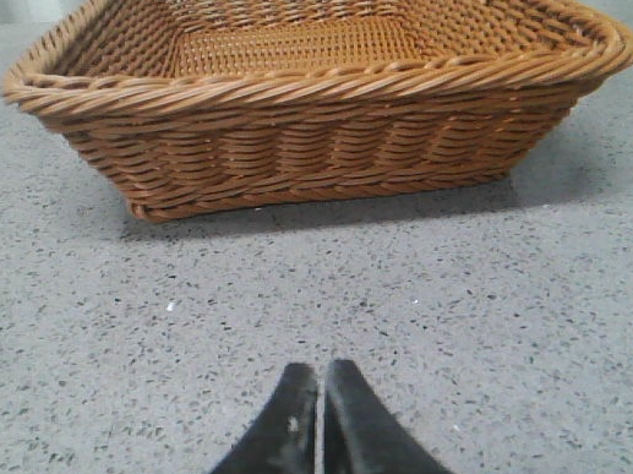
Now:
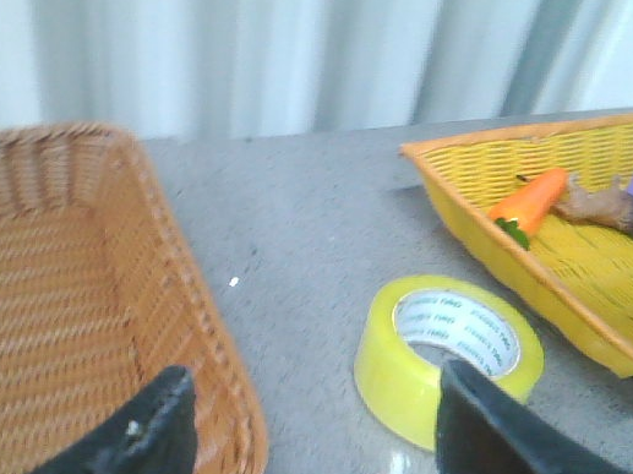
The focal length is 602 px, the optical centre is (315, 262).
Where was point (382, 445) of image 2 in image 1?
out of view
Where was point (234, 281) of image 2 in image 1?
hidden
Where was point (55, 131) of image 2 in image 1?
out of view
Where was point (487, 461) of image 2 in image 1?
on the gripper
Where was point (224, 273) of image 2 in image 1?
hidden
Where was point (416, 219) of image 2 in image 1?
out of view
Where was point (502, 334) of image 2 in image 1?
out of view
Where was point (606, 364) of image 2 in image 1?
out of view
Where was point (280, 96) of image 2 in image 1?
out of view
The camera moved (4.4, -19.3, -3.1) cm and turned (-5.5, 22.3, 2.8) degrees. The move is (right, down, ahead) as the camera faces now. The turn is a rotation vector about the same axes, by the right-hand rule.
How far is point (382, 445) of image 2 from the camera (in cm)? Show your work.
Match in image 1: out of view, so can't triangulate
Depth ~ 36.3 cm
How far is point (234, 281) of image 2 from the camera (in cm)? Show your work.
Match in image 1: hidden, so can't triangulate
Depth ~ 45.3 cm
